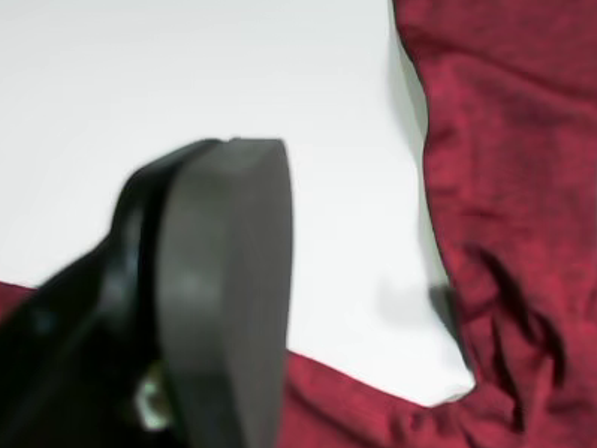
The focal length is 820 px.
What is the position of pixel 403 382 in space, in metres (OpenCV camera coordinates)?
(0.037, 0.055, 0.283)

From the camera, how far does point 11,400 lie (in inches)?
2.88

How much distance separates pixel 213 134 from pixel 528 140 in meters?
0.12

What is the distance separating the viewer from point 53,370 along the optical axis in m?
0.08

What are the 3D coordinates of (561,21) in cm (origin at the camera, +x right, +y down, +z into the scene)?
(9.6, -7.3, 28.6)

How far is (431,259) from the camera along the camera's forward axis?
0.29 m

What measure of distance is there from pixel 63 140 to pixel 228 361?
274 millimetres

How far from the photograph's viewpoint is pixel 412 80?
309 mm

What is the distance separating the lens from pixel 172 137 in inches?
13.00

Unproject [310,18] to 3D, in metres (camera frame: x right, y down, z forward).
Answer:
(0.006, -0.081, 0.328)

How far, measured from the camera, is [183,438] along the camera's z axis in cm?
9.2

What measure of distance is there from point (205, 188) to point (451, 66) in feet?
0.73

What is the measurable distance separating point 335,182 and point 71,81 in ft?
0.39

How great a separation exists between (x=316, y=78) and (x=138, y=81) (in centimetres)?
7.3

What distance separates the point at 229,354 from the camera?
8.6 cm

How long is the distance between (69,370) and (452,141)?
227 mm

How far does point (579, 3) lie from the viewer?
28.5cm

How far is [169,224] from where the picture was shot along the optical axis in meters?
0.09
